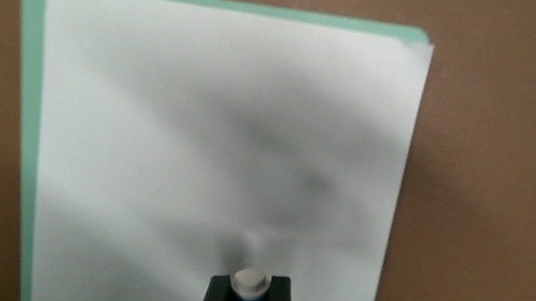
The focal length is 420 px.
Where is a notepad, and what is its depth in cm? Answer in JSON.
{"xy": [207, 137], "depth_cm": 23.7}
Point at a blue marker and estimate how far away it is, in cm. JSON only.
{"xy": [249, 282], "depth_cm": 15.3}
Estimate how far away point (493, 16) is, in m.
0.218
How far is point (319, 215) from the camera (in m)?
0.243
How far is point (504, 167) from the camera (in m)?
0.234
